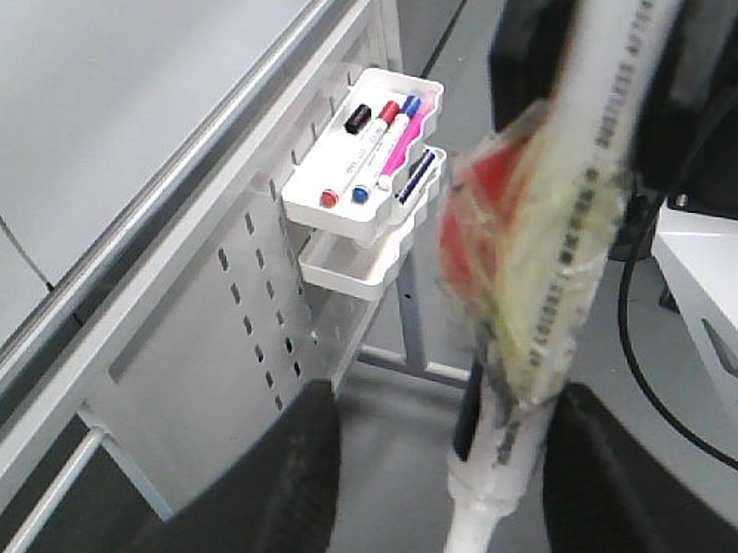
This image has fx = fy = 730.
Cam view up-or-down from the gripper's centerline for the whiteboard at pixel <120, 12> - Up.
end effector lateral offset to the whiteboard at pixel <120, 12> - Left by 167 mm.
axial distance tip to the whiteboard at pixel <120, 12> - 309 mm.
